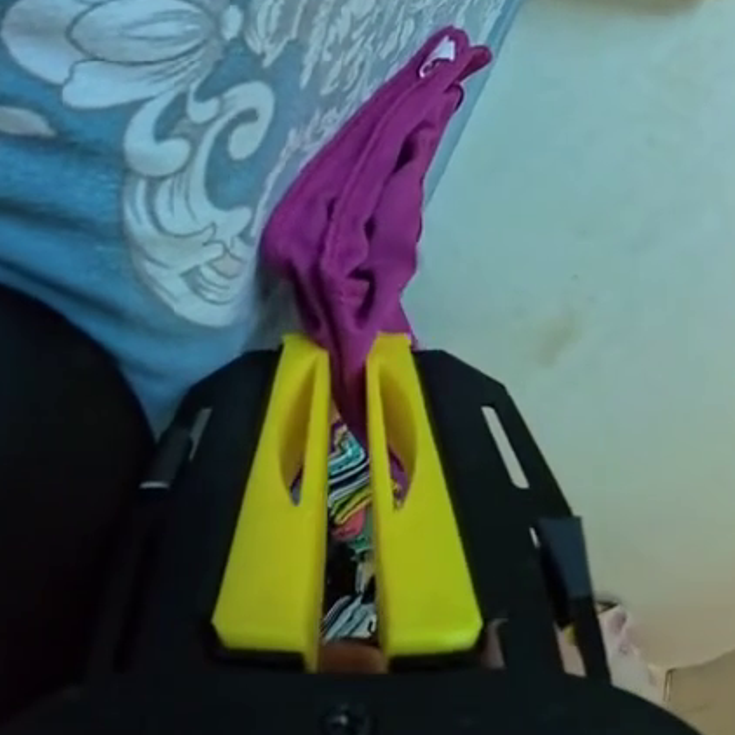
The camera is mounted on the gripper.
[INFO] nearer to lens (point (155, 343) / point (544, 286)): point (155, 343)
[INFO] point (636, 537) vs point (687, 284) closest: point (687, 284)
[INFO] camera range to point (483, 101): 4.0 feet
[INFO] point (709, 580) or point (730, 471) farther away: point (709, 580)
